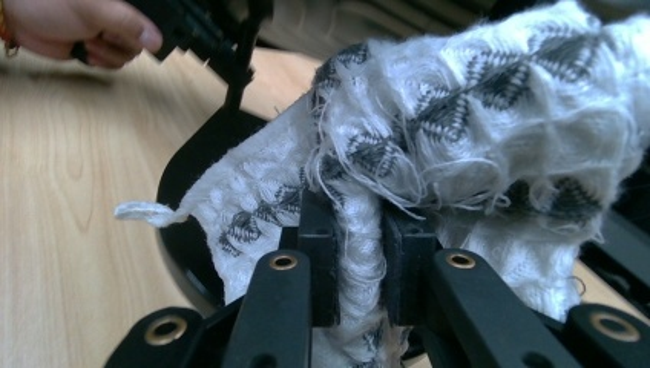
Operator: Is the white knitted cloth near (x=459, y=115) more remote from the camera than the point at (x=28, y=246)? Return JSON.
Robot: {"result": false}
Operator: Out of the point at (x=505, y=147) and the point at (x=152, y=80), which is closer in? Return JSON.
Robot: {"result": "point at (x=505, y=147)"}
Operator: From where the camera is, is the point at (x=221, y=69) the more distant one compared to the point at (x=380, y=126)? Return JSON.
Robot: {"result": true}
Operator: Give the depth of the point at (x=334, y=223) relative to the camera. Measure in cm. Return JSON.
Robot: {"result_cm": 8.4}
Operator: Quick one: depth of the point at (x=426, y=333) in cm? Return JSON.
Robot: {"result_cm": 7.5}
